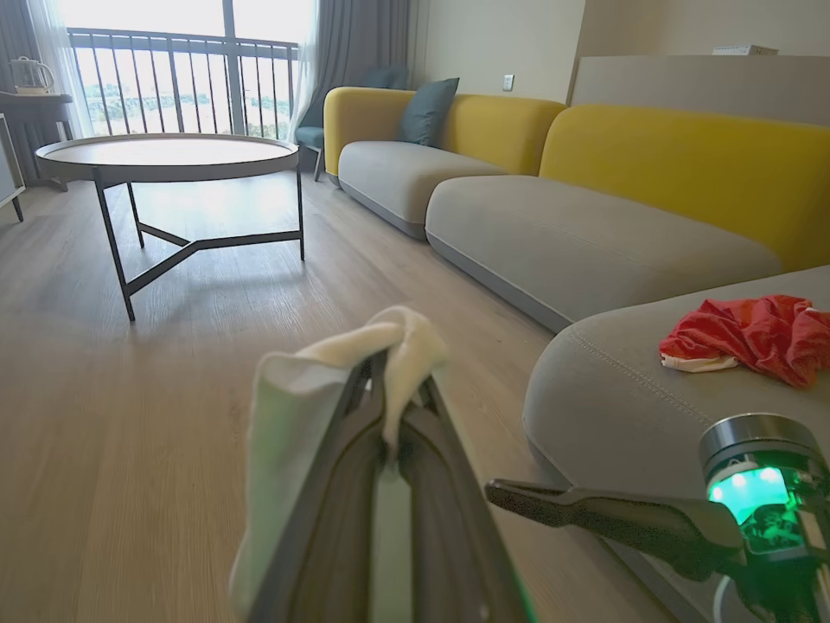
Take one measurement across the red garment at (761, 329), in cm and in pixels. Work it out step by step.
True size ≈ 10.2 cm
Endpoints: (752, 369), (769, 296)
Apparent size = √((769 − 752)² + (369 − 296)²) = 75 px
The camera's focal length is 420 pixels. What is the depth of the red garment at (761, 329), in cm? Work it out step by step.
Depth = focal length × true size / apparent size = 420 × 10.2 / 75 = 57.1 cm
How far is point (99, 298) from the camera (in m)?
1.40
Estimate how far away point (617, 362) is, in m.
0.61
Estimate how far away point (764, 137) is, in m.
1.19
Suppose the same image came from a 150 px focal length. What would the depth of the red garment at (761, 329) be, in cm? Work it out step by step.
Depth = focal length × true size / apparent size = 150 × 10.2 / 75 = 20.4 cm
